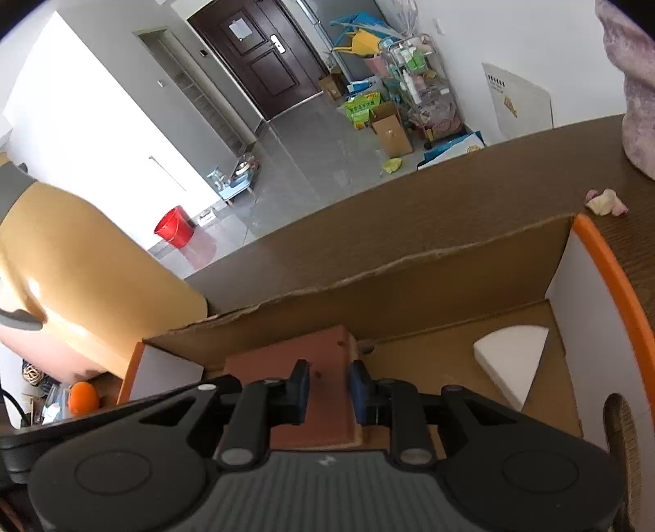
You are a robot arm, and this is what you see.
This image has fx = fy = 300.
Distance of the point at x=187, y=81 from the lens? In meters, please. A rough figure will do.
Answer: 2.45 meters
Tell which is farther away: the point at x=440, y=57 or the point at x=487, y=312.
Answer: the point at x=440, y=57
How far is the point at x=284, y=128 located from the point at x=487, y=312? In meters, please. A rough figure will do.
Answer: 3.68 meters
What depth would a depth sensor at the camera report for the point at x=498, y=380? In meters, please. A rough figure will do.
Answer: 0.13 meters
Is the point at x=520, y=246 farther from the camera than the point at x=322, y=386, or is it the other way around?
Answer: the point at x=322, y=386
